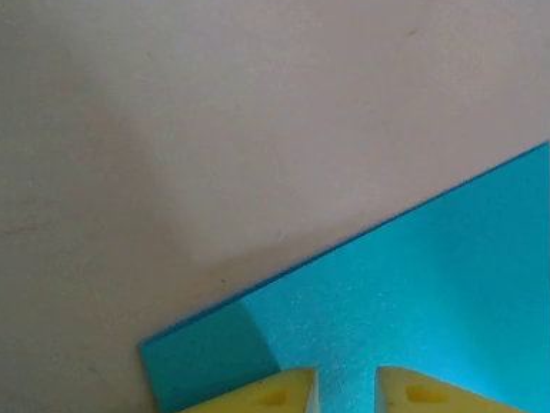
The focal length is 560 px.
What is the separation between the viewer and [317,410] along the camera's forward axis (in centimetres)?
9.4

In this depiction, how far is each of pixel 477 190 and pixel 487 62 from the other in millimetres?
26

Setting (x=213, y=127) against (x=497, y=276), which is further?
(x=497, y=276)

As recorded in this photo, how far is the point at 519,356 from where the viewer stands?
13.4 centimetres

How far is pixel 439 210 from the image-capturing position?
106 mm

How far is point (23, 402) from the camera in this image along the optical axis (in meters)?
0.072

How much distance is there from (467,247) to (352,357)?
34mm

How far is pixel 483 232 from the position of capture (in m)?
0.115

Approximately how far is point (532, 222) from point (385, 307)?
0.046 meters

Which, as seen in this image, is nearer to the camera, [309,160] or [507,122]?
[309,160]

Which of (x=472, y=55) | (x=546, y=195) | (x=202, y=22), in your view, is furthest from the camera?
(x=546, y=195)

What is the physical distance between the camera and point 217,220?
81mm

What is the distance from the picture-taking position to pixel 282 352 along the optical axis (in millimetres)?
92

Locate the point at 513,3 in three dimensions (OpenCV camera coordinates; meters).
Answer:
(0.047, -0.040, 0.105)

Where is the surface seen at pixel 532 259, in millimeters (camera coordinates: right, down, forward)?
(61, 13, 127)

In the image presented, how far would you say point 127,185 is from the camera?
0.240ft

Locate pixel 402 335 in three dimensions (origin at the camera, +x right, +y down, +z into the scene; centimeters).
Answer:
(2.5, 2.5, 10.7)

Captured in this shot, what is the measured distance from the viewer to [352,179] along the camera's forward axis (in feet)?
0.303

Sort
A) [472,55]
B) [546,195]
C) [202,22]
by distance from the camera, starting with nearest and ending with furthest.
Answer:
[202,22] → [472,55] → [546,195]

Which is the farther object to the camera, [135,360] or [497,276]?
[497,276]

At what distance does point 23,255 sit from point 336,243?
4.7 centimetres

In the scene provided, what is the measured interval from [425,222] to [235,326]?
0.041 meters

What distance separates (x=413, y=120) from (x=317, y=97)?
0.022 m
